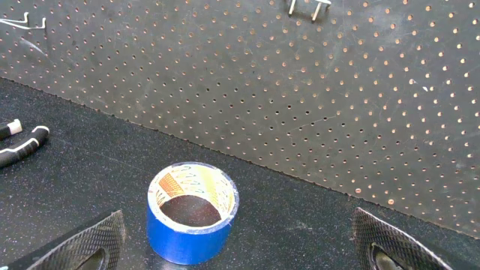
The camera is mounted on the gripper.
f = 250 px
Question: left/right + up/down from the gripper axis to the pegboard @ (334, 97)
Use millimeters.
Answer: Right by 120 mm / down by 32 mm.

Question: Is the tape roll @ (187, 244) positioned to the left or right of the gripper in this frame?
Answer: Left.

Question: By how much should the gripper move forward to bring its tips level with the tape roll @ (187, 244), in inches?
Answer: 2.7 in.

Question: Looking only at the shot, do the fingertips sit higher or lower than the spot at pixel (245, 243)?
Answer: Higher.

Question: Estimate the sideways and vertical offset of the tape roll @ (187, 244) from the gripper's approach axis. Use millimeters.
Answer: Left by 46 mm / down by 109 mm.

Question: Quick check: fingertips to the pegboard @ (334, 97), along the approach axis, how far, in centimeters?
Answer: 23.5 cm.

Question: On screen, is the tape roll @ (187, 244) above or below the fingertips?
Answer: Below.

